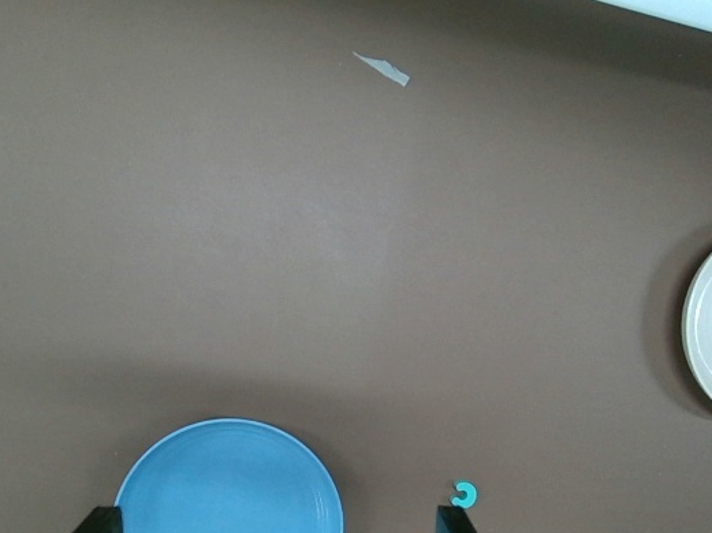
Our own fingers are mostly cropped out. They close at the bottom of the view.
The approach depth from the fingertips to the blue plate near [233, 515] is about 30 centimeters.
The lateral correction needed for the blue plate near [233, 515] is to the left.
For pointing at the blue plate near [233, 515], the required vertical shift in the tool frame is down.
